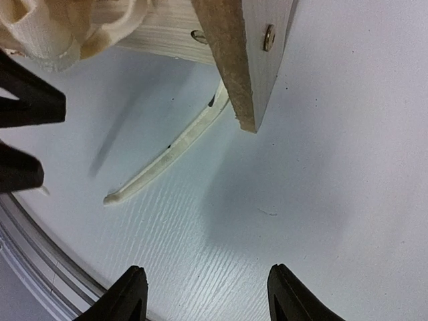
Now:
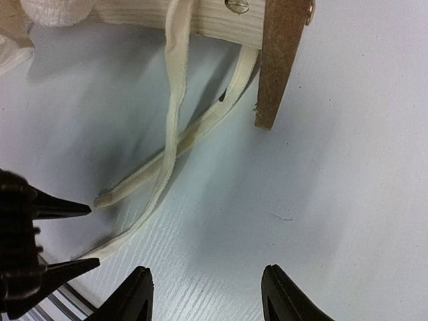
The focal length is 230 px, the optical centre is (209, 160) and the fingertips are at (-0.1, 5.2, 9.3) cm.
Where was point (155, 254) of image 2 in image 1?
[158, 244]
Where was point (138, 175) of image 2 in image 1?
[141, 177]
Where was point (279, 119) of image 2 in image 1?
[265, 121]
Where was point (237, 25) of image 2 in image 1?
[206, 52]
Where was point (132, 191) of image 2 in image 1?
[136, 191]
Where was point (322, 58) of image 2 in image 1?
[310, 58]
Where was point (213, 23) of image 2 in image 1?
[187, 50]
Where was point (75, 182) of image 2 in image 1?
[86, 183]
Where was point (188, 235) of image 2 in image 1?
[185, 228]
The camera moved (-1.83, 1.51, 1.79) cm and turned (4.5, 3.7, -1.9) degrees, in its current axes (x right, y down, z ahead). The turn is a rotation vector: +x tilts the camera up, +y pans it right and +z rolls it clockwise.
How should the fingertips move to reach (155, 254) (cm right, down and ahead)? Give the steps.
Match in image 1: (158, 244)
Lens distortion: large, but it has little effect on this depth
With the camera's turn undone = (158, 244) rotated by (-4.5, -3.7, 1.9) degrees = (137, 265)
Parallax in x = 137 - 155 = -18 px
Pixels from centre = 137 - 209 = -72 px
Depth = (focal length · move right - pixels from centre · move ahead) / parallax = (230 · (-1.83) - (-72) · 1.79) / (-18) = (-420.9 - (-128.88)) / (-18) = -292.02 / (-18) = 16.2 cm
Right of the camera ≈ -4.1 cm
Down from the camera ≈ 7.1 cm
From the fingertips = (right, down, depth) - fingertips = (-4.1, 7.1, 16.2) - (-0.1, 5.2, 9.3) = (-4.0, 1.9, 6.9) cm
If I closed now, would that point be between the fingertips? no
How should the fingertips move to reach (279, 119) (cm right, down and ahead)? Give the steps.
Match in image 1: (265, 121)
Lens distortion: small
With the camera's turn undone = (265, 121) rotated by (-4.5, -3.7, 1.9) degrees = (250, 141)
Parallax in x = 250 - 279 = -29 px
Pixels from centre = 250 - 209 = 41 px
Depth = (focal length · move right - pixels from centre · move ahead) / parallax = (230 · (-1.83) - 41 · 1.79) / (-29) = (-420.9 - 73.39) / (-29) = -494.29 / (-29) = 17.0 cm
Right of the camera ≈ 5.4 cm
Down from the camera ≈ -3.2 cm
From the fingertips = (right, down, depth) - fingertips = (5.4, -3.2, 17.0) - (-0.1, 5.2, 9.3) = (5.5, -8.4, 7.7) cm
If I closed now, would that point be between the fingertips? no
